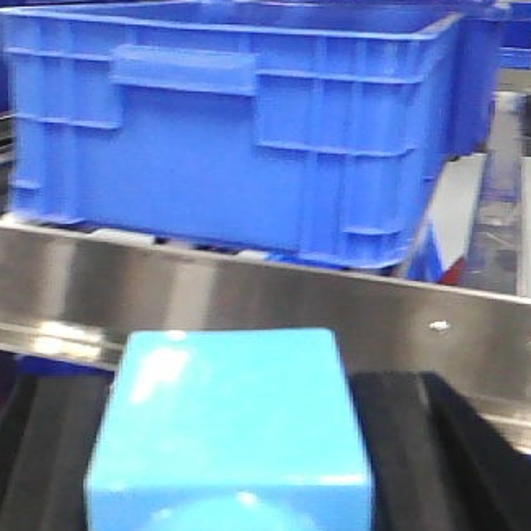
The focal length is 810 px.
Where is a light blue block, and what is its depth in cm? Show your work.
Location: (231, 486)
Endpoints: (87, 481), (371, 481)
Apparent size = 371 − 87 = 284 px
Physical size ≈ 3.0 cm
Distance = focal length × physical size ÷ apparent size = 810 × 3.0 ÷ 284 = 8.6 cm
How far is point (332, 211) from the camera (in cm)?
58.6
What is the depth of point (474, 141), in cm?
98.0
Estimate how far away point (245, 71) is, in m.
0.574
